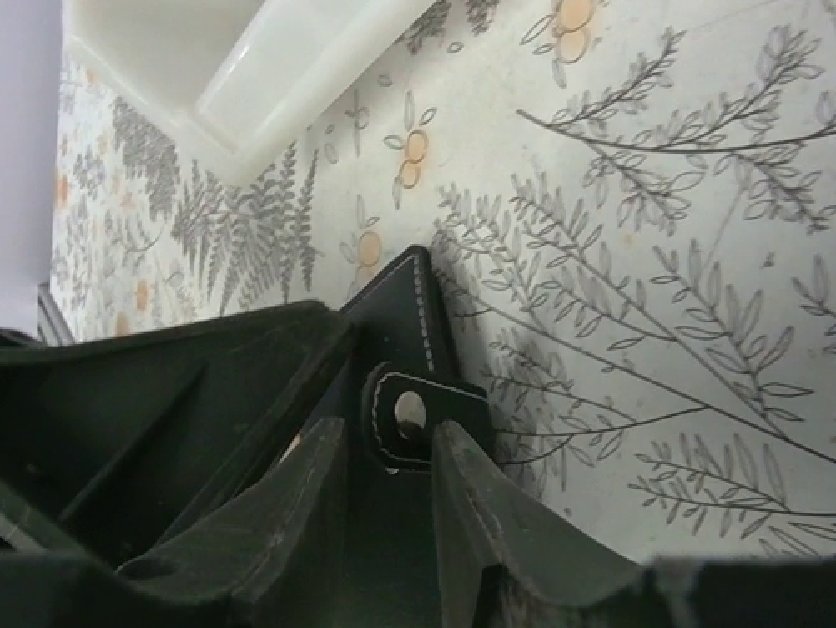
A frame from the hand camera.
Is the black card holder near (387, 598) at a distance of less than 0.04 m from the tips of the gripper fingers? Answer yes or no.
no
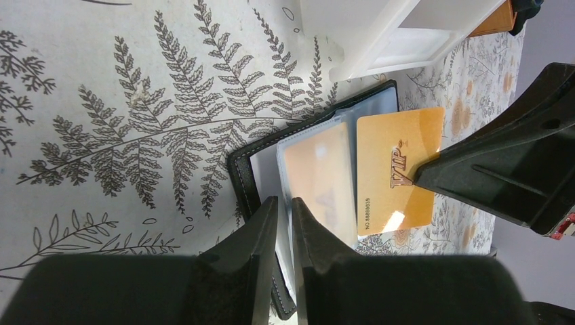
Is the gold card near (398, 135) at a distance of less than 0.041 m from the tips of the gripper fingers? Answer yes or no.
no
